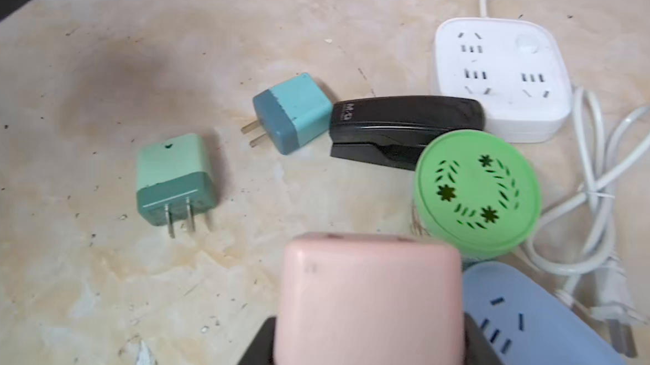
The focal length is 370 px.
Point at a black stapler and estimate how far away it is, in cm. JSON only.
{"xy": [403, 125], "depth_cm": 23.2}
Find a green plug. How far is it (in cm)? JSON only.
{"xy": [175, 180], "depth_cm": 22.7}
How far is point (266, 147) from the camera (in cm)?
27.2
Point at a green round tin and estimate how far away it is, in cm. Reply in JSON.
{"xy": [477, 196], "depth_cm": 20.2}
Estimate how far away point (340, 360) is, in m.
0.076
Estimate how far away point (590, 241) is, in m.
0.215
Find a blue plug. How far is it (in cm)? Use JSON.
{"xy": [291, 114], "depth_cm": 25.5}
